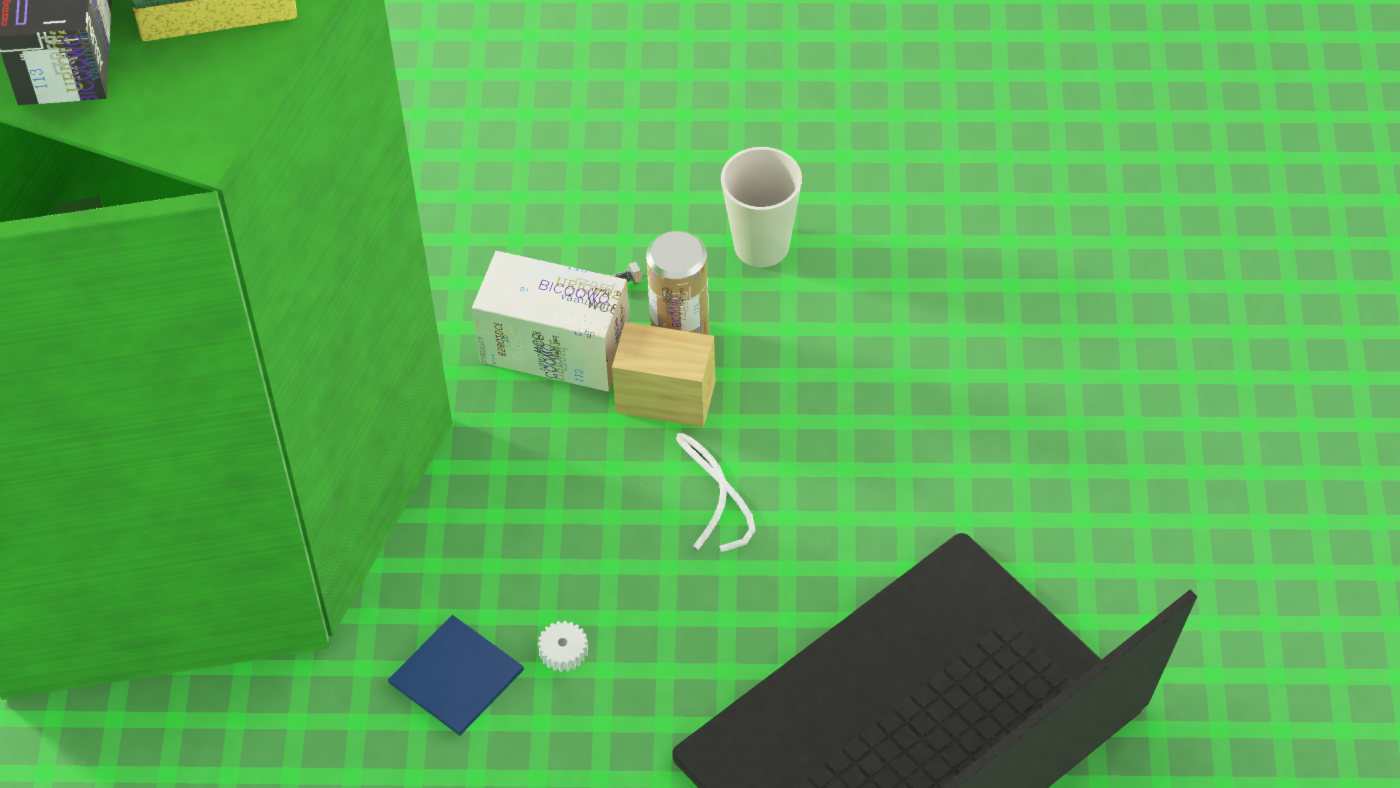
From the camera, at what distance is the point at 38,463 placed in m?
2.174

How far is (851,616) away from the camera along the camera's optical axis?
245.6cm

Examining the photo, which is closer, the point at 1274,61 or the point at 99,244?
the point at 99,244

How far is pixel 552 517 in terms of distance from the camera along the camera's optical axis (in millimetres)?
2533

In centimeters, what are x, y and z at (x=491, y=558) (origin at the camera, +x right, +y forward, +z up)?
(-18.1, 251.1, -14.2)

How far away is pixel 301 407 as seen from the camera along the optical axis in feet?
7.344

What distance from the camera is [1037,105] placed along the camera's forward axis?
109.93 inches

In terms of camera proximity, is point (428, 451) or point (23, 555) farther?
point (428, 451)

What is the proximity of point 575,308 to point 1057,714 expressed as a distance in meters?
0.617

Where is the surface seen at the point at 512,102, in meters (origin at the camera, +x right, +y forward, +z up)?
(-0.182, 2.809, 0.282)

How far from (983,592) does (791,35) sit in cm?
66.5

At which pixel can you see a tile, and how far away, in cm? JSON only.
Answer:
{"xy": [456, 674], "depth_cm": 243.8}

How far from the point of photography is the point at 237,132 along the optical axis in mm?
2007

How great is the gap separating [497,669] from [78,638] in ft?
1.137

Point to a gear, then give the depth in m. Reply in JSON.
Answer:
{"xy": [569, 643], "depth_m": 2.444}

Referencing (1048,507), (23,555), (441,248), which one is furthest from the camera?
(441,248)

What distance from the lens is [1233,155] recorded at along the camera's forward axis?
2.751 meters

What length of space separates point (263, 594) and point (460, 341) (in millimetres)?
372

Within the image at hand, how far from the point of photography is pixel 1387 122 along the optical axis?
2771 mm
